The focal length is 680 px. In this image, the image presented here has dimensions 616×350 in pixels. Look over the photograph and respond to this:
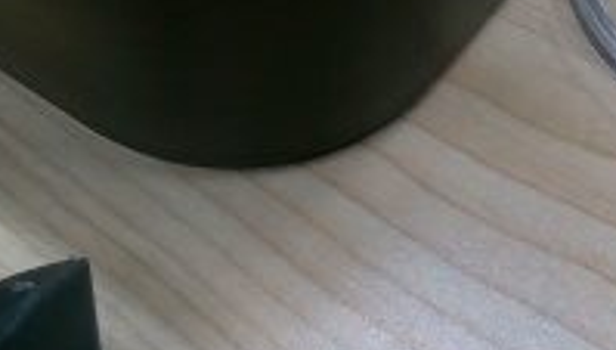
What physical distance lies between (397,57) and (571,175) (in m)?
0.036

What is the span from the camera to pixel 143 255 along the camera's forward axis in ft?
0.366

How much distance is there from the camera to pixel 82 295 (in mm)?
80

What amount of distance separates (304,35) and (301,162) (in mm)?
31

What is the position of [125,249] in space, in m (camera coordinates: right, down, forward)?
(-0.030, 0.012, 0.113)

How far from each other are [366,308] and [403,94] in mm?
38

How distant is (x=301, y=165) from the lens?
118 millimetres

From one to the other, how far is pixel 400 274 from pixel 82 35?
0.188ft

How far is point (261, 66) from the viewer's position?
96 millimetres

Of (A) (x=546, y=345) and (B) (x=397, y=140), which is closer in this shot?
(A) (x=546, y=345)

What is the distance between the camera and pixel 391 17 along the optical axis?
98mm

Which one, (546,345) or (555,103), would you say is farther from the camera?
(555,103)

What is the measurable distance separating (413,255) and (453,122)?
0.028 metres

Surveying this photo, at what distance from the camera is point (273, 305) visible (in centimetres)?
10.4

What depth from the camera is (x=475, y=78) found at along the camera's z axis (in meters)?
0.124

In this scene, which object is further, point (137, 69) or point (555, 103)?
point (555, 103)

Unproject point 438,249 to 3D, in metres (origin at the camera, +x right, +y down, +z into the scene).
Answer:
(0.021, 0.012, 0.107)

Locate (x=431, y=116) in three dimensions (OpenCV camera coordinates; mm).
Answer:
(22, -10, 121)

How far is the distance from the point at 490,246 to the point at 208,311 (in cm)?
4.6

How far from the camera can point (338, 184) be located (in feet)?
0.377

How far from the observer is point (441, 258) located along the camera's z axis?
0.346ft
